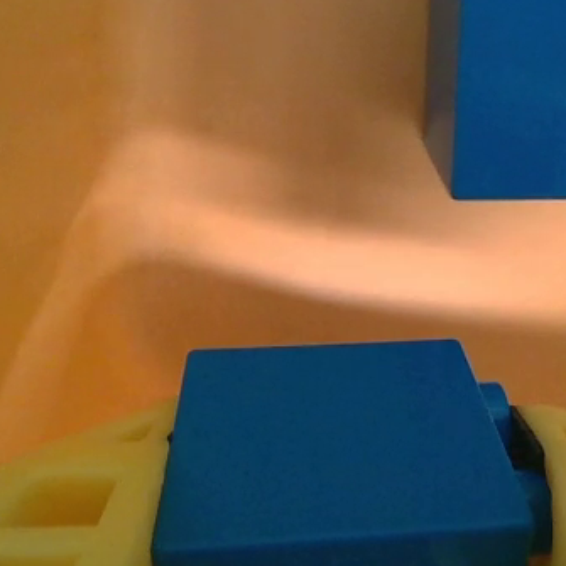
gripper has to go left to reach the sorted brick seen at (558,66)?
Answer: no
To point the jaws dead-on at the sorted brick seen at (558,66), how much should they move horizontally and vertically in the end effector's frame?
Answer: 2.8 centimeters right; 4.7 centimeters up
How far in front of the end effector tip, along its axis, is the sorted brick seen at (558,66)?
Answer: 2.3 centimeters
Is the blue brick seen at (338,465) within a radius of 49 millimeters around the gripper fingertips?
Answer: yes
